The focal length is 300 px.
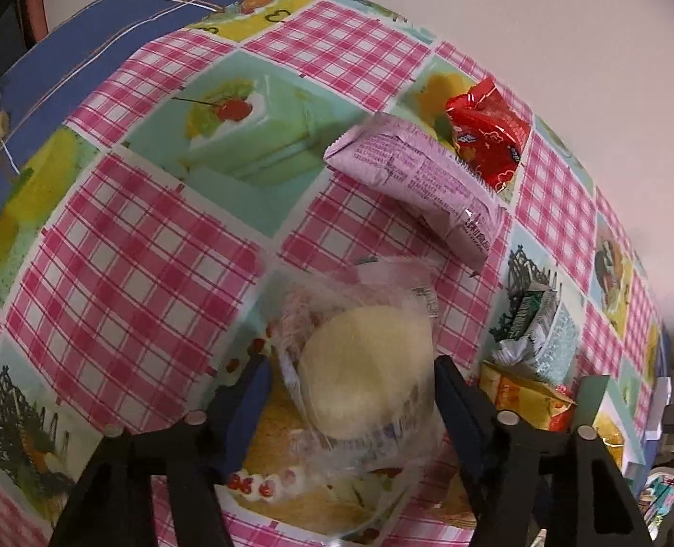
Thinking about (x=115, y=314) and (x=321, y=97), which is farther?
(x=321, y=97)

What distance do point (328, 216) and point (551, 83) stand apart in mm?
283

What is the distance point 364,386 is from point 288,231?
0.262 ft

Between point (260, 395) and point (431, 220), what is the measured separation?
0.111 m

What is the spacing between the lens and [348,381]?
0.093 meters

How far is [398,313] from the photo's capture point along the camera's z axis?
9.7 centimetres

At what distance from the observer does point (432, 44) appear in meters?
0.208

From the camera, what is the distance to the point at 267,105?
0.152m

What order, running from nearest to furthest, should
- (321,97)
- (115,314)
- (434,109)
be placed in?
1. (115,314)
2. (321,97)
3. (434,109)

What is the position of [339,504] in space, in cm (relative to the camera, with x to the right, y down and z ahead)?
(0.0, 11.0, 10.9)

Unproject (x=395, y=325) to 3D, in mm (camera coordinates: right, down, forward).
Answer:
(19, 17, 95)

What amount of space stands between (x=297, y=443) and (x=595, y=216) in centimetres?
34.8

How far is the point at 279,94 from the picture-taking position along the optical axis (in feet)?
0.516

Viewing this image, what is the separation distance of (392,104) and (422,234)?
0.100 metres

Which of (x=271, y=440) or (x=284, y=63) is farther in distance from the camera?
(x=284, y=63)

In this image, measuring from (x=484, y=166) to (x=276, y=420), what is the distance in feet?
0.617

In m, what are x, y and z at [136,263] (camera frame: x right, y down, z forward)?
(-0.092, -0.005, 0.113)

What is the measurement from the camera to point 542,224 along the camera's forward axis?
19.4 cm

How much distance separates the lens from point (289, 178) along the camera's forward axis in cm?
14.4

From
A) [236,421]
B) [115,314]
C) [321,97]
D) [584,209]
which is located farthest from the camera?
[584,209]

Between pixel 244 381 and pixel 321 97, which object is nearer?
pixel 244 381

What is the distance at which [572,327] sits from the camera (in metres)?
0.148

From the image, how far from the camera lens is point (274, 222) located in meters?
0.136
